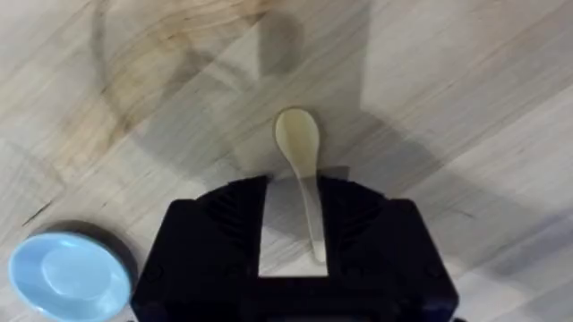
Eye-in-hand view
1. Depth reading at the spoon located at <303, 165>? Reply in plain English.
About 0.199 meters from the camera.
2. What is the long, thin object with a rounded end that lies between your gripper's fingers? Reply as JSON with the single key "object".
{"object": "spoon"}
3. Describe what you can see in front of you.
A pale, cream-coloured spoon lies on a light wood-grain surface, with its handle between the black fingers of my gripper. A round light-blue dish is at the lower left, partly cut off by the bottom of the view. Soft shadows fall across the surface.
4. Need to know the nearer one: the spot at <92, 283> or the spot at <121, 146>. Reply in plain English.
It looks like the spot at <121, 146> is nearer.
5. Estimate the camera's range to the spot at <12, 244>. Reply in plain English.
It's roughly 0.221 meters from the lens.
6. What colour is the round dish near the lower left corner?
Light blue
